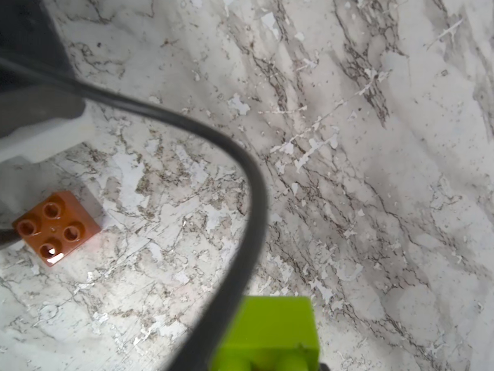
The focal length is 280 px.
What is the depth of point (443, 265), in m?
0.274
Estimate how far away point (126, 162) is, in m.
0.190
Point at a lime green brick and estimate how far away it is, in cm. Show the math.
Location: (267, 352)
Edges: (220, 345), (319, 347)
Size in the image = √((319 - 220)² + (347 - 345)²) = 99 px
True size ≈ 2.6 cm
Depth = focal length · true size / size in the image = 280 · 2.6 / 99 = 7.4 cm
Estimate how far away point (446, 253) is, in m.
0.273
